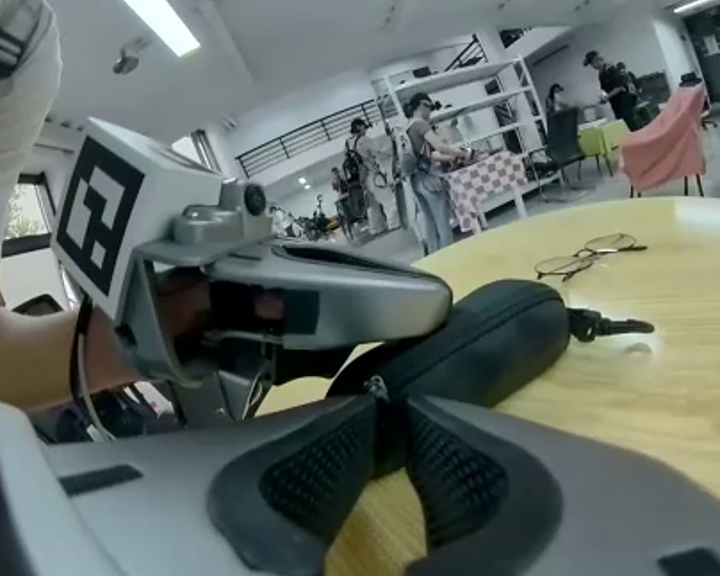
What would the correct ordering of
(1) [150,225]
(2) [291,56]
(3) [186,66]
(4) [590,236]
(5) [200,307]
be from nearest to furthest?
1. (1) [150,225]
2. (5) [200,307]
3. (4) [590,236]
4. (3) [186,66]
5. (2) [291,56]

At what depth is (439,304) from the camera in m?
0.119

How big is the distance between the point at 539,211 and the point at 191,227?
3.006 m

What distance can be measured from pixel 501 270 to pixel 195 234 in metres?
0.297

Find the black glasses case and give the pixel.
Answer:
(471, 339)

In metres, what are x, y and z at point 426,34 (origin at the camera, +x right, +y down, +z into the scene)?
(0.863, -3.671, 2.842)

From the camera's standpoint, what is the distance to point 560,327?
131 millimetres

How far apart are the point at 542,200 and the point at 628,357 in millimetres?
3275

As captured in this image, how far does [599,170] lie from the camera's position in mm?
2610

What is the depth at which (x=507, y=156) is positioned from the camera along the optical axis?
6.004 feet

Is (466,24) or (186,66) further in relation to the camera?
(466,24)

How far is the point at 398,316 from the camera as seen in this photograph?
116mm

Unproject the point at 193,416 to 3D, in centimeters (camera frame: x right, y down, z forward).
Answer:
(-9.0, 6.9, 13.0)

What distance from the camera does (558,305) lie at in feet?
0.433

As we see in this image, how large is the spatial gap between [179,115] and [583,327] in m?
4.271

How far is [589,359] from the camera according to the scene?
13.1 centimetres

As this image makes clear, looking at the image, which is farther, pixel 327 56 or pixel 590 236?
pixel 327 56

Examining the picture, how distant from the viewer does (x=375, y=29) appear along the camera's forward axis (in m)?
2.546
